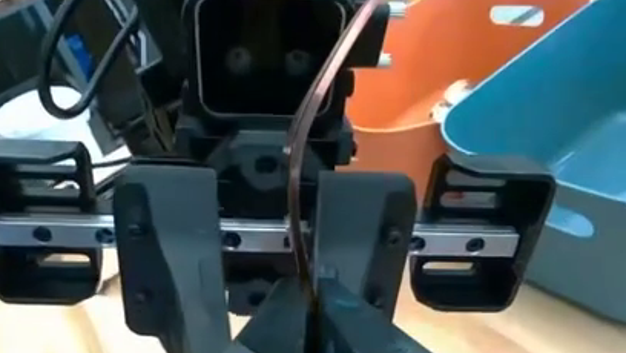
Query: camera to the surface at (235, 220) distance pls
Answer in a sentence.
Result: From the viewpoint of this photo, the surface at (235, 220) is 15.3 centimeters away.
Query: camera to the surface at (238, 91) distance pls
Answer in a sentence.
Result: From the viewpoint of this photo, the surface at (238, 91) is 15.3 centimeters away.
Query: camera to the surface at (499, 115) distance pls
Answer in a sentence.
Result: From the viewpoint of this photo, the surface at (499, 115) is 42.2 centimeters away.
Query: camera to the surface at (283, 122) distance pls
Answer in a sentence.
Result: From the viewpoint of this photo, the surface at (283, 122) is 15.9 centimeters away.
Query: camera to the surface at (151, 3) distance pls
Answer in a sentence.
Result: From the viewpoint of this photo, the surface at (151, 3) is 19.0 centimeters away.
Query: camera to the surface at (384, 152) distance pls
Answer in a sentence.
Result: From the viewpoint of this photo, the surface at (384, 152) is 40.1 centimeters away.
